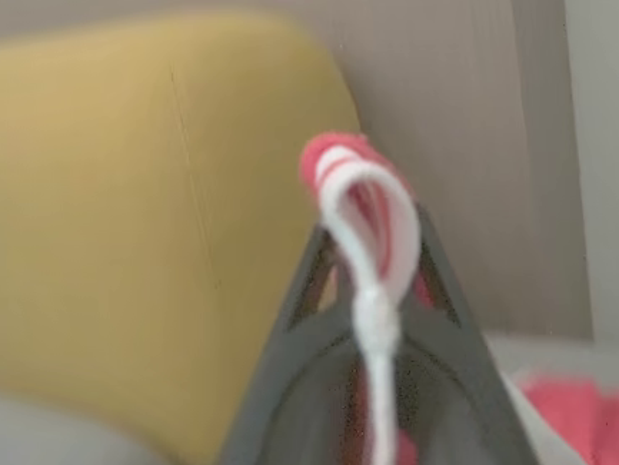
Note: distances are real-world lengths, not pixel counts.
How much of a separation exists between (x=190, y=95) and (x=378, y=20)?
0.892ft

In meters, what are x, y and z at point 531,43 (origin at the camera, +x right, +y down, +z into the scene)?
(0.255, -0.218, 0.772)

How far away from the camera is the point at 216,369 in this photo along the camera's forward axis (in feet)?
2.184

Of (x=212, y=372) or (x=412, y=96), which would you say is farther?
(x=412, y=96)

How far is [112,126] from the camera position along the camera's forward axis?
62.2 centimetres

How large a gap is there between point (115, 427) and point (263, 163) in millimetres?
312

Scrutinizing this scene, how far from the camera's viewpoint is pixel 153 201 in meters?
0.620

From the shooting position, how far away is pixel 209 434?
686 millimetres

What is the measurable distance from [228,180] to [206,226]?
0.146 ft

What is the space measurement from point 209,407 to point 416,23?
454 millimetres

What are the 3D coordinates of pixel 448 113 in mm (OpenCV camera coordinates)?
(158, -135, 777)

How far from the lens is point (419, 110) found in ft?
2.603

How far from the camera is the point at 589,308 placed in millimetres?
1033

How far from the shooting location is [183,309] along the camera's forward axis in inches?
25.52

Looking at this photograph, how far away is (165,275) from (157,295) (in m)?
0.023

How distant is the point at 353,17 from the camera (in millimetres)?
792

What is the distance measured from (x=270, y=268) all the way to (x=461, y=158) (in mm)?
270

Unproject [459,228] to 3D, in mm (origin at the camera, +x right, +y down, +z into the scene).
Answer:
(180, -6, 827)

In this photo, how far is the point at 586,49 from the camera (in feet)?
3.038

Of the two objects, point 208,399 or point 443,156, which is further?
point 443,156
